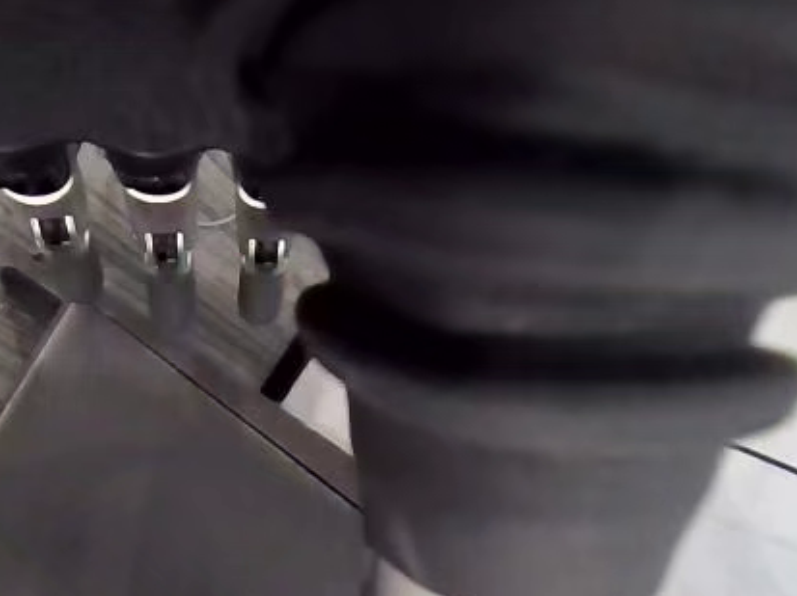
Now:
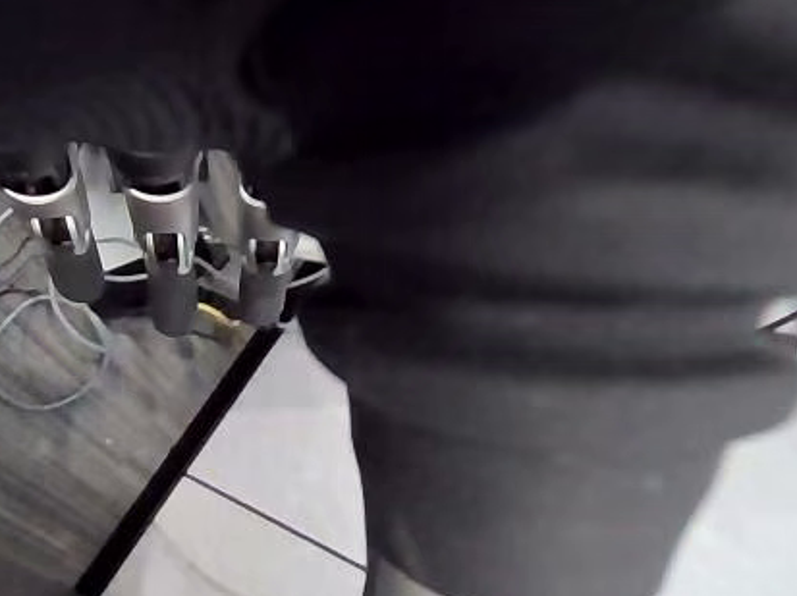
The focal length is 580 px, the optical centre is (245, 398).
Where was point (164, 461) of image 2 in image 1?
hidden
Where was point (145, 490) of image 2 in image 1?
hidden
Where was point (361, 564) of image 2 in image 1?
hidden
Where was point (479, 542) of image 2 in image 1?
on the gripper
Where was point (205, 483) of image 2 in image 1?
hidden
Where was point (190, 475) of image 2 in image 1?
hidden
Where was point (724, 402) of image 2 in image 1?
on the gripper
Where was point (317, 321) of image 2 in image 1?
on the gripper
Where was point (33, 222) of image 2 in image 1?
on the gripper
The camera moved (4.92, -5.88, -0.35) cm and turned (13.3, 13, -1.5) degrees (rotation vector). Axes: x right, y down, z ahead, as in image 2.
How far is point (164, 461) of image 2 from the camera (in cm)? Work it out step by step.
In image 1: hidden, so can't triangulate
Estimated depth ≈ 90.9 cm
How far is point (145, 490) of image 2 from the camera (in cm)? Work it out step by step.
In image 1: hidden, so can't triangulate
Estimated depth ≈ 89.9 cm
